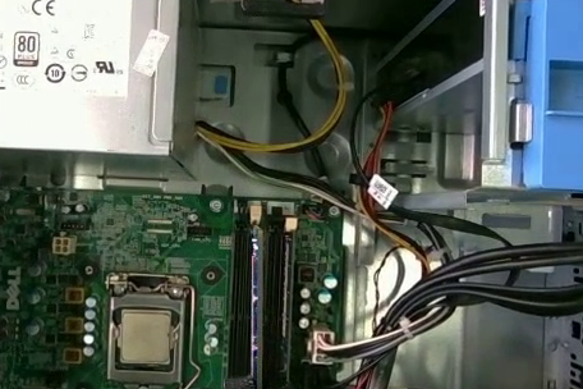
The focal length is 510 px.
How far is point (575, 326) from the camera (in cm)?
31.2
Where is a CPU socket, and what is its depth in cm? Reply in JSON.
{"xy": [148, 303], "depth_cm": 30.7}
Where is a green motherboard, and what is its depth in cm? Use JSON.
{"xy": [100, 293], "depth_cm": 31.0}
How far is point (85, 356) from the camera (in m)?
0.309
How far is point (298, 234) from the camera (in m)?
0.312
